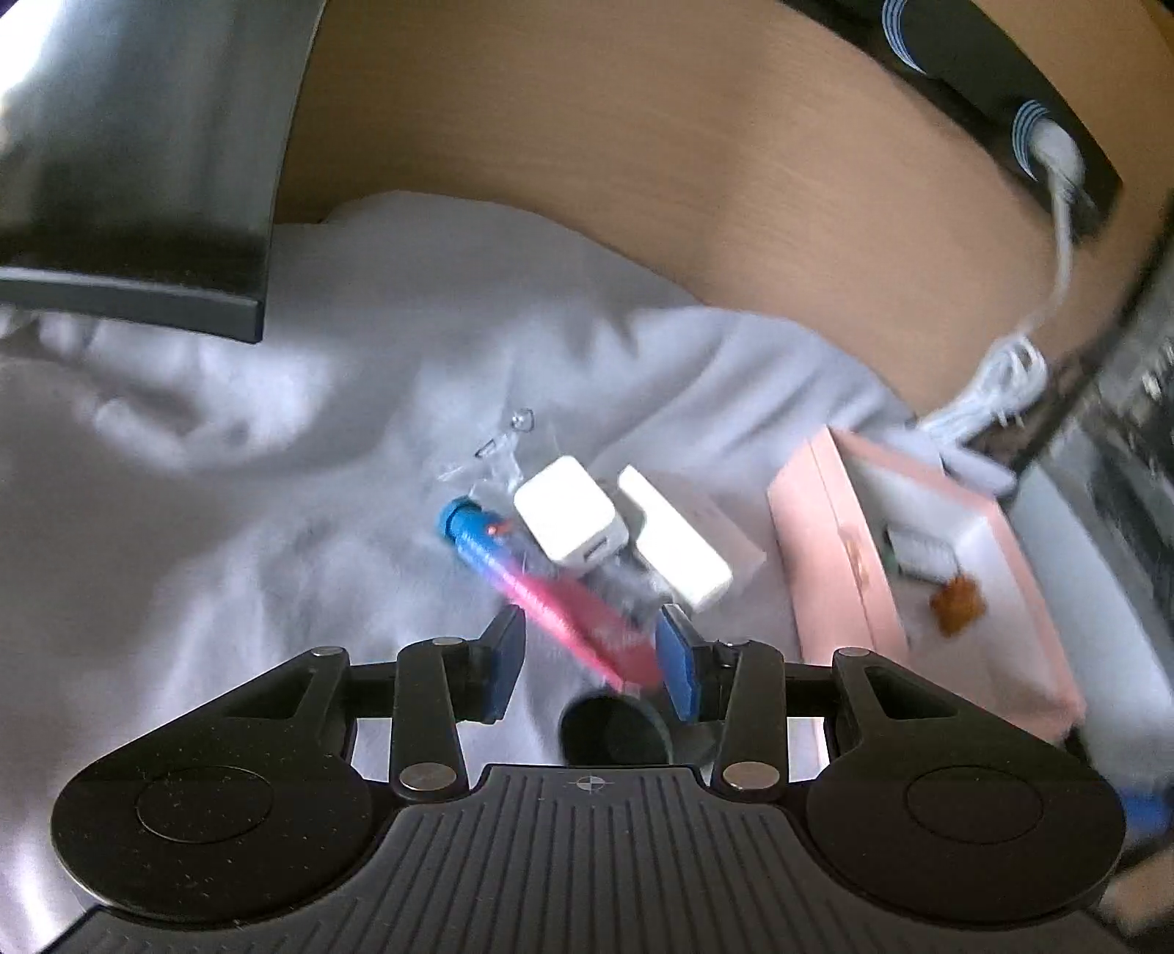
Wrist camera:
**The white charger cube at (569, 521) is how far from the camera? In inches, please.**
About 8.9 in

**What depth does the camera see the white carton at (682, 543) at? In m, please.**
About 0.230 m

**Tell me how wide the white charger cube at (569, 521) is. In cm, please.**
About 3.5 cm

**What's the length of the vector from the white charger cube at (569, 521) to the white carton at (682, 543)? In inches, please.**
About 1.9 in

